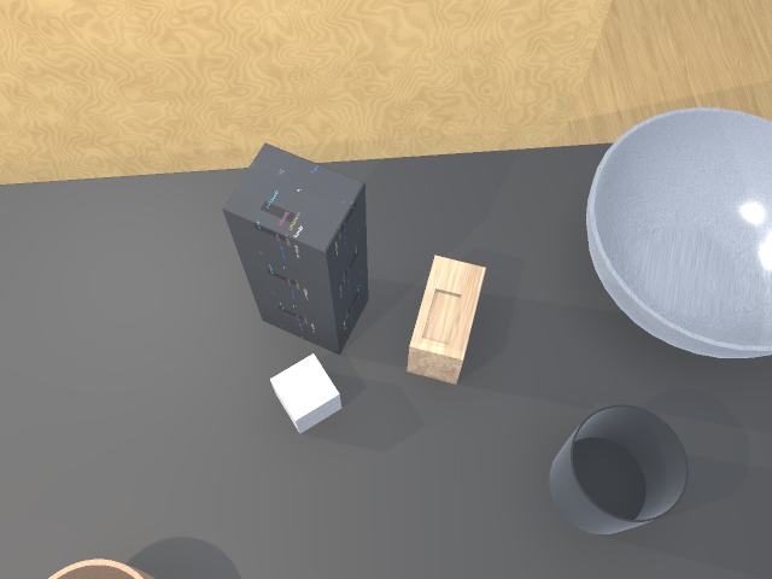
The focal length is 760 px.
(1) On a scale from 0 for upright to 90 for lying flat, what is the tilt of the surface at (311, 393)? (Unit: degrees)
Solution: 90
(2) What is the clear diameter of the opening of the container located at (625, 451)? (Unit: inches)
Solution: 2.5
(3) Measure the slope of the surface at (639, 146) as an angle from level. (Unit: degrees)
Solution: 74
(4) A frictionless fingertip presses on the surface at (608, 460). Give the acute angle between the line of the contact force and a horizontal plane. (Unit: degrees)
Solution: 90
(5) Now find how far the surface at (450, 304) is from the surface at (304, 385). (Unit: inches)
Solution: 4.2
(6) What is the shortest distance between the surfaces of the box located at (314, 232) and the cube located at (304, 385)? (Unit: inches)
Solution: 0.6
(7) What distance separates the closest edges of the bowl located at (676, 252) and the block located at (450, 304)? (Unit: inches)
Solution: 2.7
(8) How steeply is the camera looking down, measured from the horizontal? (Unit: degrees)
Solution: 65
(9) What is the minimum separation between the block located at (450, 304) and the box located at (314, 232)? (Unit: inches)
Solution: 1.6
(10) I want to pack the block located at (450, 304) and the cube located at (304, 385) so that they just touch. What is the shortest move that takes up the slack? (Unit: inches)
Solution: 2.0
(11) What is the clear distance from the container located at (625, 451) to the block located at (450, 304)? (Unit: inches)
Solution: 3.1
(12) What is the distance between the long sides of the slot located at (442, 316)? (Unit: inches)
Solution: 0.7
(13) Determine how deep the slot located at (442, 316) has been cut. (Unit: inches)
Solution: 0.2
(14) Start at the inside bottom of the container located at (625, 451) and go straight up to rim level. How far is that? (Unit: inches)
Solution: 2.5
